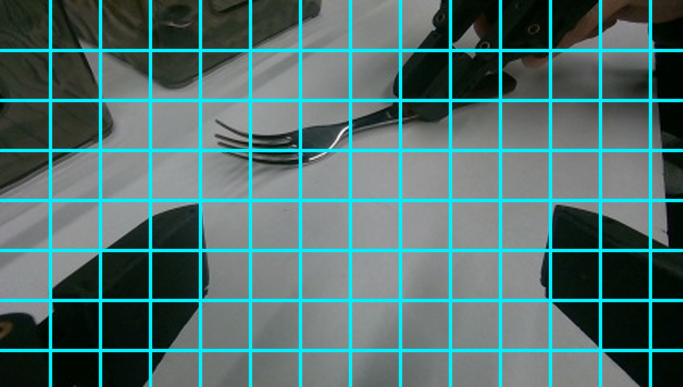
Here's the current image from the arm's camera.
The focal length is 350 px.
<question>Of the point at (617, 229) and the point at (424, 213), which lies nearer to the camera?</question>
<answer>The point at (617, 229) is nearer.</answer>
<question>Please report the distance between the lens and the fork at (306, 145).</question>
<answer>Approximately 18.1 cm.</answer>
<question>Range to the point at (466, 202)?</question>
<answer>17.5 cm or so.</answer>
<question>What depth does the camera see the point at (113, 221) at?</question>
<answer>Maybe 14.1 cm.</answer>
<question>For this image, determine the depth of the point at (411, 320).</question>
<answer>Looks like 13.2 cm.</answer>
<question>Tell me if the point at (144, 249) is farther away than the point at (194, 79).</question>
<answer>No.</answer>
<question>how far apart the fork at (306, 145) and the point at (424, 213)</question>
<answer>6.8 cm or so.</answer>
